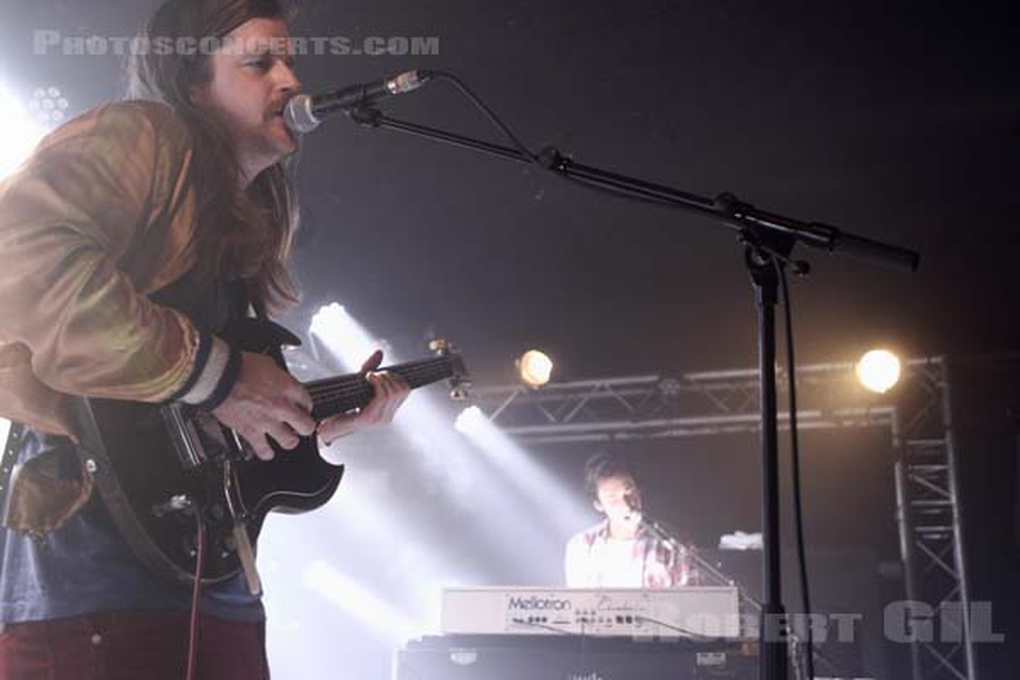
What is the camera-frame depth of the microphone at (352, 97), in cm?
204.7
